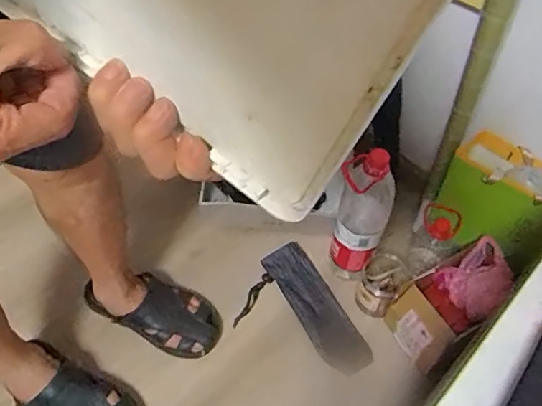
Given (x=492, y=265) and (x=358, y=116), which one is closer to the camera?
(x=358, y=116)

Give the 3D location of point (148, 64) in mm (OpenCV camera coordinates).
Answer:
(-68, -77, 281)

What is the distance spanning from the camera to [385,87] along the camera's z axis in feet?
0.663

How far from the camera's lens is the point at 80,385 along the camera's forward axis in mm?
769

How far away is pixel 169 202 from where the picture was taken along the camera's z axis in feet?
3.400

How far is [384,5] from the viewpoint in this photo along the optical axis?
183mm

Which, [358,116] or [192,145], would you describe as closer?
[358,116]

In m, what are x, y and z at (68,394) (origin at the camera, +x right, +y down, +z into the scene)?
(-0.288, 0.275, 0.761)

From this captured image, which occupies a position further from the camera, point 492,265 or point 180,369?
point 180,369

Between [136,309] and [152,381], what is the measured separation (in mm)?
131

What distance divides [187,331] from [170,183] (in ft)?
1.085

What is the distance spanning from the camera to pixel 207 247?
101.9cm

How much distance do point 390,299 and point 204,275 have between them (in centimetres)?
37.9

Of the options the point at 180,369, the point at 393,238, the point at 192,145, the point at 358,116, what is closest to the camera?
the point at 358,116

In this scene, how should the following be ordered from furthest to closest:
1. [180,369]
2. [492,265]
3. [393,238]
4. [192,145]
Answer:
[393,238], [180,369], [492,265], [192,145]

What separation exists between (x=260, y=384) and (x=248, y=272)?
0.217 metres

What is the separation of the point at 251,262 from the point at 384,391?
351mm

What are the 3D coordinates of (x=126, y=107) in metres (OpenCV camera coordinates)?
(-0.081, -0.055, 0.290)

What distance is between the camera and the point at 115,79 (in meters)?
0.290

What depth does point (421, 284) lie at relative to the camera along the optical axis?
825mm

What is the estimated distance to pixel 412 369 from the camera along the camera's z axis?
2.725ft

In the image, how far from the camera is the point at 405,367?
837 millimetres

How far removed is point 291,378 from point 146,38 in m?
0.736
